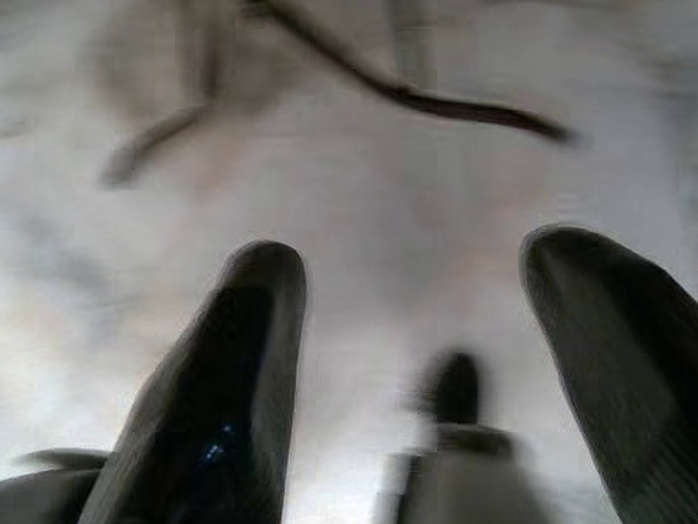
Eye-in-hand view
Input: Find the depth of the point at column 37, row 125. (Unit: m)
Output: That's 0.80 m.
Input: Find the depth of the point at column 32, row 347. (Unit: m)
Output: That's 0.75 m.
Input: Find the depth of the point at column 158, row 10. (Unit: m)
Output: That's 0.79 m.
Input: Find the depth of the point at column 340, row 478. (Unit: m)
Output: That's 0.64 m.
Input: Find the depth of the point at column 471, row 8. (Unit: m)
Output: That's 0.77 m.
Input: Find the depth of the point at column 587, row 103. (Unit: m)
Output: That's 0.75 m.
